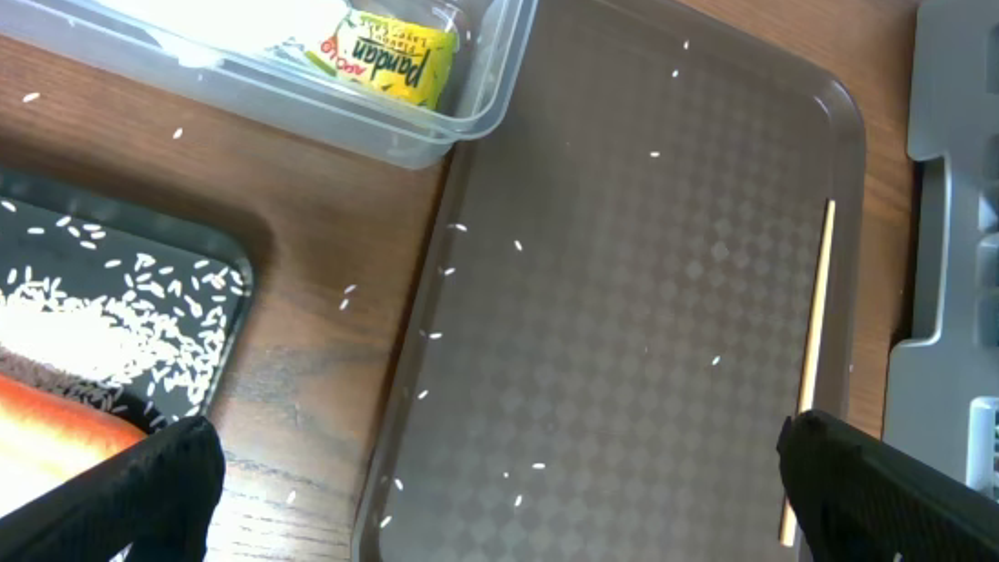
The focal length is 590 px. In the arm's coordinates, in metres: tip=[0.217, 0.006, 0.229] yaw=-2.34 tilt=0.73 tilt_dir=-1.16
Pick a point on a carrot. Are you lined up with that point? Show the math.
Carrot: at (8, 413)
Spot straight below the gripper: (356, 383)
Gap right in the picture ≈ -0.145 m
Gap up in the picture ≈ -0.011 m
Picture right, in the arm's axes = (cos(yaw), sin(yaw)) = (cos(-2.34), sin(-2.34)) = (-0.696, -0.718)
Picture up, in the arm's axes = (-sin(yaw), cos(yaw)) = (0.718, -0.696)
Move = gap right * picture right + gap up * picture up = -0.145 * (-0.696, -0.718) + (-0.011) * (0.718, -0.696) = (0.093, 0.112) m
Target = tip + move = (0.217, 0.006) + (0.093, 0.112) = (0.310, 0.118) m
Length of the move = sqrt(0.093^2 + 0.112^2) = 0.146 m
Lined up (within 0.02 m)? 0.146 >= 0.02, so no
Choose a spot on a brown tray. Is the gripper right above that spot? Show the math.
Brown tray: at (646, 272)
Spot straight below the gripper: (356, 383)
Gap right in the picture ≈ 0.177 m
Gap up in the picture ≈ 0.069 m
Picture right, in the arm's axes = (cos(yaw), sin(yaw)) = (cos(-2.34), sin(-2.34)) = (-0.696, -0.718)
Picture up, in the arm's axes = (-sin(yaw), cos(yaw)) = (0.718, -0.696)
Move = gap right * picture right + gap up * picture up = 0.177 * (-0.696, -0.718) + 0.069 * (0.718, -0.696) = (-0.074, -0.175) m
Target = tip + move = (0.217, 0.006) + (-0.074, -0.175) = (0.143, -0.169) m
Length of the move = sqrt((-0.074)^2 + (-0.175)^2) = 0.190 m
Lined up (within 0.02 m)? 0.190 >= 0.02, so no
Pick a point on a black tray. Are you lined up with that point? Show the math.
Black tray: at (192, 234)
Spot straight below the gripper: (356, 383)
Gap right in the picture ≈ -0.087 m
Gap up in the picture ≈ 0.074 m
Picture right, in the arm's axes = (cos(yaw), sin(yaw)) = (cos(-2.34), sin(-2.34)) = (-0.696, -0.718)
Picture up, in the arm's axes = (-sin(yaw), cos(yaw)) = (0.718, -0.696)
Move = gap right * picture right + gap up * picture up = -0.087 * (-0.696, -0.718) + 0.074 * (0.718, -0.696) = (0.114, 0.011) m
Target = tip + move = (0.217, 0.006) + (0.114, 0.011) = (0.331, 0.017) m
Length of the move = sqrt(0.114^2 + 0.011^2) = 0.115 m
Lined up (within 0.02 m)? 0.115 >= 0.02, so no
